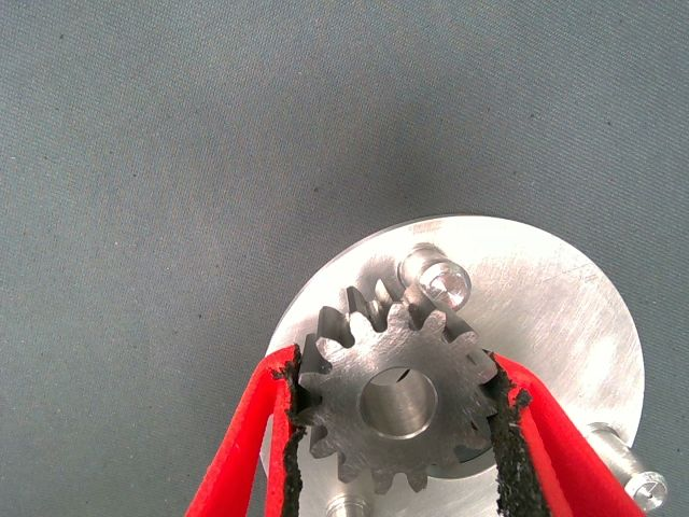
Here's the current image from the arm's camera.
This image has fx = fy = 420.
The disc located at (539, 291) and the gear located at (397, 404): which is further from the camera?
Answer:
the disc
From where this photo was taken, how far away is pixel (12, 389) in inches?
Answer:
The depth is 5.3 in.
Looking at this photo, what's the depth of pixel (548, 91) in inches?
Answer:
I'd estimate 5.2 in.
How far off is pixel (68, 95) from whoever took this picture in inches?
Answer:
Roughly 4.8 in.
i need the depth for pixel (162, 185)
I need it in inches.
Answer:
Its depth is about 5.0 in.
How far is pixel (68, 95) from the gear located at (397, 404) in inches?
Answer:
About 5.0 in, straight-line.
